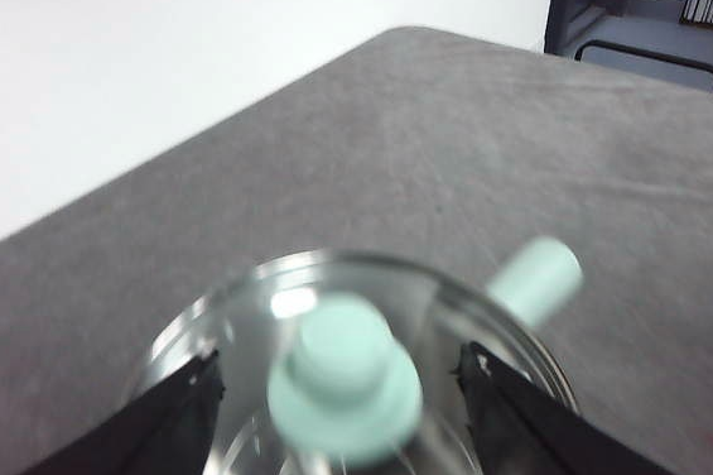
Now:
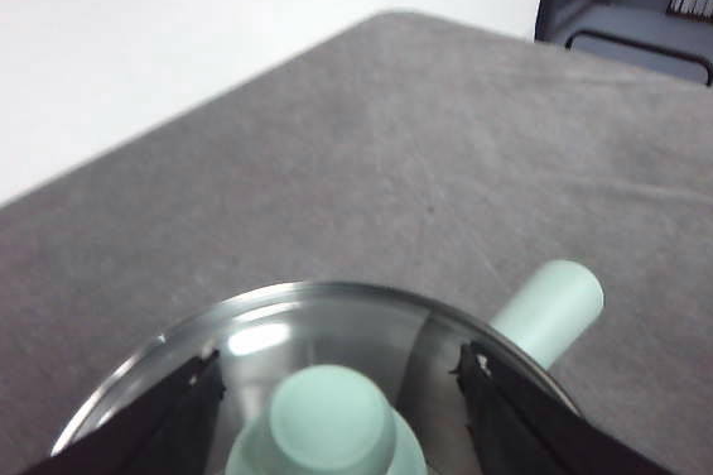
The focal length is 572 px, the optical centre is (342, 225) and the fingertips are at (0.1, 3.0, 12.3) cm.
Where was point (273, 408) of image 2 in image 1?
[304, 329]
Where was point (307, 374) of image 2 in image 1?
[327, 306]
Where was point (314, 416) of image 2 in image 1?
[334, 334]
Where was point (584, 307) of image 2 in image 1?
[564, 277]
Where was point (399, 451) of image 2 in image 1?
[398, 369]
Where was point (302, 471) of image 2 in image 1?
[325, 373]
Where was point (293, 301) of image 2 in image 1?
[315, 272]
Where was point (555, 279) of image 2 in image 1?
[538, 253]
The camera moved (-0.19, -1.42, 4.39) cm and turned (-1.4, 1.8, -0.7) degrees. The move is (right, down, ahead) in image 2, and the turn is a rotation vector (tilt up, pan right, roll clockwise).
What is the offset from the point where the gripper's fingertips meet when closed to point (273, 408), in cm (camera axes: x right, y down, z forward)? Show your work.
Same point in image 1: (304, 329)
Lens distortion: small
Without the rotation = (304, 329) rotated by (1.4, -1.8, 0.7) degrees = (285, 314)
Parallax in y = 314 - 408 = -94 px
Pixels from centre = 314 - 225 = 89 px
Depth = (focal length * move down - pixels from centre * move ahead) / parallax = (572 * (-1.42) - 89 * 4.39) / (-94) = (-812.24 - 390.71) / (-94) = -1202.95 / (-94) = 12.8 cm
Right of the camera = (x - centre x) * depth / focal length = (273 - 342) * 12.8 / 572 = -1.5 cm
Down from the camera = (y - centre y) * depth / focal length = (408 - 225) * 12.8 / 572 = 4.1 cm
Offset = (right, down, depth) - fingertips = (-1.5, 4.1, 12.8) - (0.1, 3.0, 12.3) = (-1.6, 1.1, 0.5) cm
Between the fingers? maybe
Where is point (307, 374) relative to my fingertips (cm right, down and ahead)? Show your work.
Same point in image 1: (327, 306)
Lens distortion: small
Without the rotation = (327, 306) rotated by (1.4, -1.8, 0.7) degrees = (308, 292)
Parallax in y = 292 - 374 = -82 px
Pixels from centre = 292 - 225 = 67 px
Depth = (focal length * move down - pixels from centre * move ahead) / parallax = (572 * (-1.42) - 67 * 4.39) / (-82) = (-812.24 - 294.13) / (-82) = -1106.37 / (-82) = 13.5 cm
Right of the camera = (x - centre x) * depth / focal length = (307 - 342) * 13.5 / 572 = -0.8 cm
Down from the camera = (y - centre y) * depth / focal length = (374 - 225) * 13.5 / 572 = 3.5 cm
Offset = (right, down, depth) - fingertips = (-0.8, 3.5, 13.5) - (0.1, 3.0, 12.3) = (-0.9, 0.5, 1.2) cm
Between the fingers? maybe
